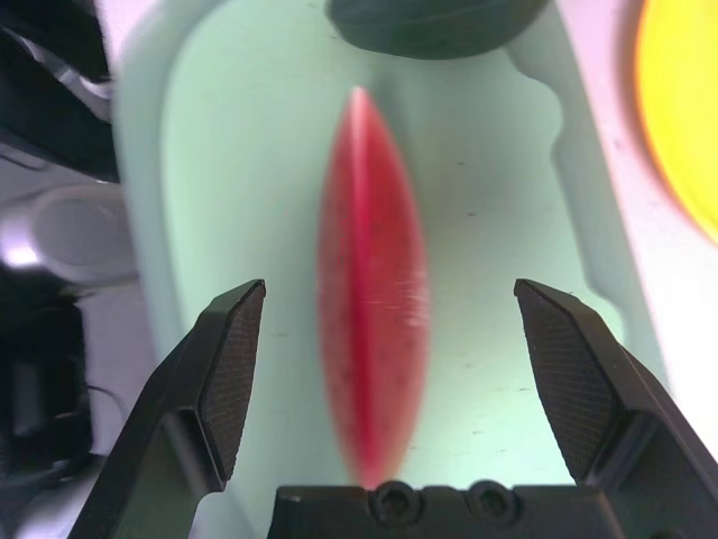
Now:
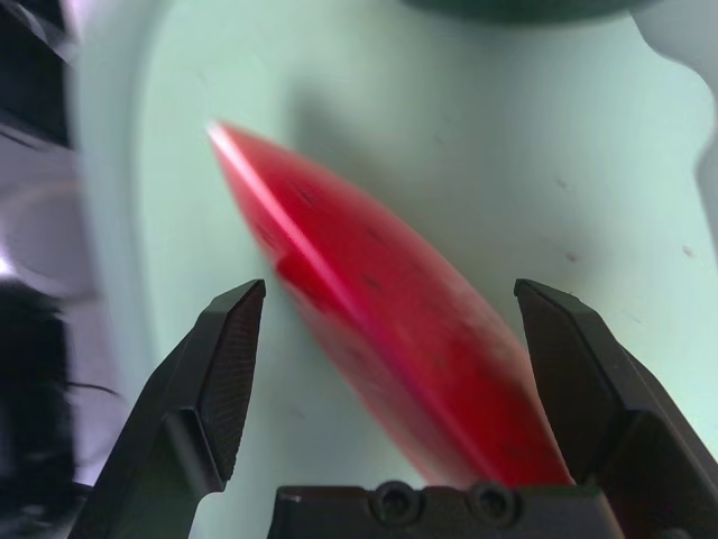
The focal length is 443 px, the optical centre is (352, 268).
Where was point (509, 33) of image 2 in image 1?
[429, 61]
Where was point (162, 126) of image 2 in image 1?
[180, 130]
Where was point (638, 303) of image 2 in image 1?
[519, 245]
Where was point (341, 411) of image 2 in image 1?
[316, 332]
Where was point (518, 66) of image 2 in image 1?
[435, 84]
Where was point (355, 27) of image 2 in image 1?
[321, 57]
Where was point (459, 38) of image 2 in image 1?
[394, 65]
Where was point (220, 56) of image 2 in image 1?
[223, 78]
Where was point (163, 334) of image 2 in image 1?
[184, 282]
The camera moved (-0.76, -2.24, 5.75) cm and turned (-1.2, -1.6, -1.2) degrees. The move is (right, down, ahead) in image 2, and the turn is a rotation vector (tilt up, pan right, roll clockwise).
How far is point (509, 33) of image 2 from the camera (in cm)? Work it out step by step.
In image 1: (429, 61)
Lens distortion: small
Corrected for the turn = (429, 61) rotated by (1.2, 1.6, 1.2) degrees = (447, 50)
Shift in x = 447 − 509 = -62 px
Pixels from centre = 447 − 352 = 95 px
Depth = (focal length × move right − pixels from centre × move ahead) ÷ shift = (443 × (-0.76) − 95 × 5.75) ÷ (-62) = (-336.68 − 546.25) ÷ (-62) = -882.93 ÷ (-62) = 14.2 cm
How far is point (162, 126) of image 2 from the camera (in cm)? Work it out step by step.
In image 1: (180, 130)
Lens distortion: small
Corrected for the turn = (180, 130) rotated by (1.2, 1.6, 1.2) degrees = (196, 118)
Shift in x = 196 − 162 = 34 px
Pixels from centre = 196 − 352 = -156 px
Depth = (focal length × move right − pixels from centre × move ahead) ÷ shift = (443 × (-0.76) − (-156) × 5.75) ÷ 34 = (-336.68 − (-897)) ÷ 34 = 560.32 ÷ 34 = 16.5 cm
